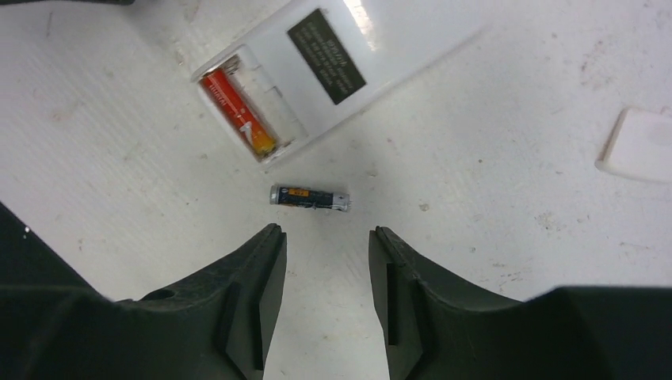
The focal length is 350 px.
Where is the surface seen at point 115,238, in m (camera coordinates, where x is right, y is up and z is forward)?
(-0.124, -0.028, 0.193)

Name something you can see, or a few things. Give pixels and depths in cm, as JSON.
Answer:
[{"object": "dark battery", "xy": [309, 197], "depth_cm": 18.1}]

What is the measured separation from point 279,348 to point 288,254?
0.242 feet

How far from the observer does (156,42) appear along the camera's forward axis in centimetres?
15.7

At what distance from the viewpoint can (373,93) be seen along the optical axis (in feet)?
0.503

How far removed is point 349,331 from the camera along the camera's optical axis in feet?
0.743

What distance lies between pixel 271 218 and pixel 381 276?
9.0 cm

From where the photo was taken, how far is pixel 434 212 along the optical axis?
197mm

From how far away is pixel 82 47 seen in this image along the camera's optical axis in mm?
157

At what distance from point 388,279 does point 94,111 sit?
0.162 m

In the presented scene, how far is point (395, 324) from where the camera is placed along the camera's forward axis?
96 mm

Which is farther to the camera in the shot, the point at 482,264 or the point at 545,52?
the point at 482,264

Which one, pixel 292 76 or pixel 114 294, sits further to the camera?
pixel 114 294

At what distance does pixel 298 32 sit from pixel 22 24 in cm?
12.5

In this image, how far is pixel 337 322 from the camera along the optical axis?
22.3 cm

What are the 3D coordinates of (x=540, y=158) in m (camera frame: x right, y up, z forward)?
(0.114, 0.017, 0.188)

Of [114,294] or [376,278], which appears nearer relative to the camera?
[376,278]

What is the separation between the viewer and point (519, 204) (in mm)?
198
